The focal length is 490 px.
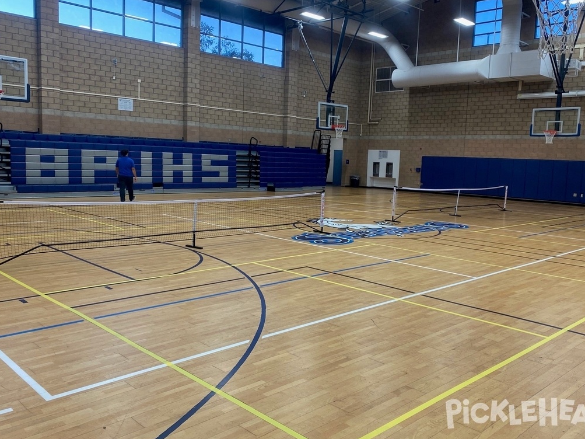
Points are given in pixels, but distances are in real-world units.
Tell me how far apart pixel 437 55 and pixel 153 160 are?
57.0 feet

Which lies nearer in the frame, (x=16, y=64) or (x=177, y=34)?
(x=16, y=64)

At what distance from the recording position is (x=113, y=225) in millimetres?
12414

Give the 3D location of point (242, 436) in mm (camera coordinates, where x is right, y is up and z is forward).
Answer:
(-329, -1444, 3271)

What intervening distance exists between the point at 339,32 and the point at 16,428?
1124 inches

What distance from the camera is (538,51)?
19.7m

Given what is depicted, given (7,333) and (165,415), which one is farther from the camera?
(7,333)

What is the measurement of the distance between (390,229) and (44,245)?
8452 millimetres

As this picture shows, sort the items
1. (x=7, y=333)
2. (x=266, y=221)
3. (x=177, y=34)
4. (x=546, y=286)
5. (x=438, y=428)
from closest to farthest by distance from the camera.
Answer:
1. (x=438, y=428)
2. (x=7, y=333)
3. (x=546, y=286)
4. (x=266, y=221)
5. (x=177, y=34)

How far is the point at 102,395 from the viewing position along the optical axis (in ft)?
12.5

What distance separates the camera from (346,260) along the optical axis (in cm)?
913

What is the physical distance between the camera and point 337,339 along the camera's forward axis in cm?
512

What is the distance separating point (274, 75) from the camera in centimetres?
2777

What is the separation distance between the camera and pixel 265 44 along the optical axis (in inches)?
1073

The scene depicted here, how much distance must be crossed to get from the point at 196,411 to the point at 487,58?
981 inches

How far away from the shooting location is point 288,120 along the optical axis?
28491mm

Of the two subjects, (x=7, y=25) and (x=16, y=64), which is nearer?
(x=16, y=64)

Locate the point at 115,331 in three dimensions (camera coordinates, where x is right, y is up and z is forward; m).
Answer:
(-1.84, -1.17, 5.15)

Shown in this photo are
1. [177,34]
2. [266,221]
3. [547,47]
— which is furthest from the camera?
[177,34]

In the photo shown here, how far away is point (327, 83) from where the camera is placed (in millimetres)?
30328

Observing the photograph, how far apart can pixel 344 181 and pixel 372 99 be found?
18.9 feet

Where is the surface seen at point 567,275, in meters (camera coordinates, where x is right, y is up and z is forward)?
(4.83, -0.98, 8.46)

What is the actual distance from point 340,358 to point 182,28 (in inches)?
899
